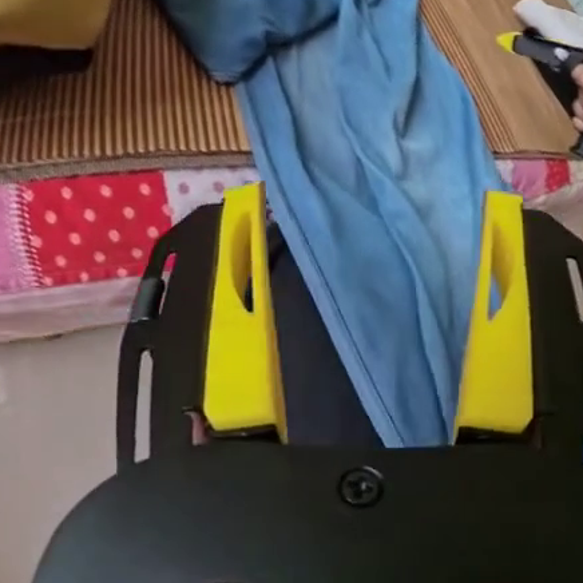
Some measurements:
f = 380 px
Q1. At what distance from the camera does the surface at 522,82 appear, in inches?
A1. 19.4

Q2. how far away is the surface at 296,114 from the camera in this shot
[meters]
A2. 0.307

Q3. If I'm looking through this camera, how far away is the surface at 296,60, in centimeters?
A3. 31.8

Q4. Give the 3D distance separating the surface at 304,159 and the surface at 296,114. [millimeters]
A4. 48

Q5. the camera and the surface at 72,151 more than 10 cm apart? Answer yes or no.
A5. Yes

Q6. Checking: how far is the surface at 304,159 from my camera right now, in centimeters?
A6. 29.7

